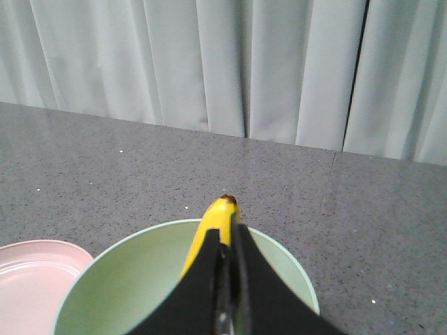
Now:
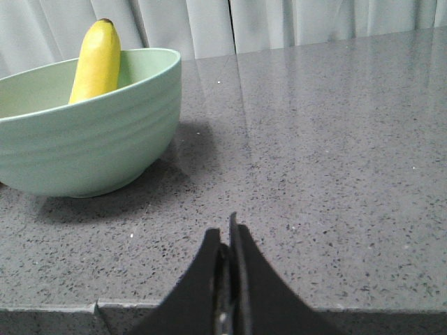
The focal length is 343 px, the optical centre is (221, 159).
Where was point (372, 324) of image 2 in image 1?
out of view
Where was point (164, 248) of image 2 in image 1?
out of view
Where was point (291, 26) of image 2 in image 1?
[416, 139]
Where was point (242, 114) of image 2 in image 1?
[355, 303]
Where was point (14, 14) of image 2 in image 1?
[125, 58]
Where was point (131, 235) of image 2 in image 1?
out of view
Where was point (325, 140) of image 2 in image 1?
out of view
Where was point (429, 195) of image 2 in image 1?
out of view
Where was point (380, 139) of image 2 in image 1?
out of view
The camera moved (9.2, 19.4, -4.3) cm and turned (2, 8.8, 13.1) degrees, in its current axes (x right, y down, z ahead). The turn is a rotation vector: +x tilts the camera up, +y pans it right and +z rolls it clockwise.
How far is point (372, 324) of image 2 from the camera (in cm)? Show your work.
Match in image 1: out of view, so can't triangulate
Depth by eye ≈ 17.2 cm
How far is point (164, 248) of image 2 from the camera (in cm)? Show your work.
Match in image 1: out of view, so can't triangulate
Depth by eye ≈ 23.2 cm
